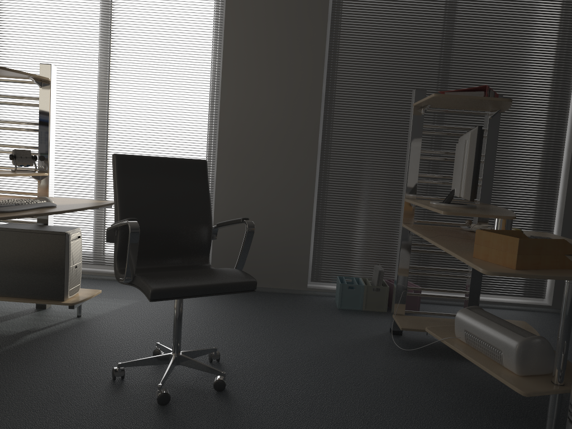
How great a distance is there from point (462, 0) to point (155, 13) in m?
2.45

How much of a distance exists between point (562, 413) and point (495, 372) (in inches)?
23.2

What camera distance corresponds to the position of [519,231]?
2.08 m

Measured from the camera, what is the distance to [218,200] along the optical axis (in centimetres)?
400

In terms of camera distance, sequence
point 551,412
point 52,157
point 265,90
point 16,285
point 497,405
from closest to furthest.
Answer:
point 551,412 → point 497,405 → point 16,285 → point 52,157 → point 265,90

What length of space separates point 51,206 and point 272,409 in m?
1.59

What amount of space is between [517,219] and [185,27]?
3.09m

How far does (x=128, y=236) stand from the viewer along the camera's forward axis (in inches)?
92.2

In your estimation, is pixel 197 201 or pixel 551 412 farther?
pixel 197 201

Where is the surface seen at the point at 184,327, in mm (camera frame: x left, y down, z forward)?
(632, 702, 3073)

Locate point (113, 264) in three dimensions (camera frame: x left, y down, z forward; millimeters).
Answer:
(1471, 425, 4214)

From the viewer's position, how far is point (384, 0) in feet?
12.7

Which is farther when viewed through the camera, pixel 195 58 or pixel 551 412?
pixel 195 58

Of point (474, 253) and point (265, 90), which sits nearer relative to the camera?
point (474, 253)

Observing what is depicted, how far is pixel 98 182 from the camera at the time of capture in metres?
4.08

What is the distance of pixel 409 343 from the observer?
3.08 m

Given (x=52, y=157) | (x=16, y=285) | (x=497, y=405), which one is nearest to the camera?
(x=497, y=405)

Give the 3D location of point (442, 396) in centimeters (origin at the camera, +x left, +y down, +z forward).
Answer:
(-75, 87, 238)

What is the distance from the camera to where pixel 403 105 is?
13.0 feet

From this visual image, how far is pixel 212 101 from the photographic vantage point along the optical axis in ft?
13.1

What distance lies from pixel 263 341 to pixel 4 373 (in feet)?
4.38

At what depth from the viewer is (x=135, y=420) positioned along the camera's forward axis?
197 cm

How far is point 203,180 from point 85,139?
6.66ft
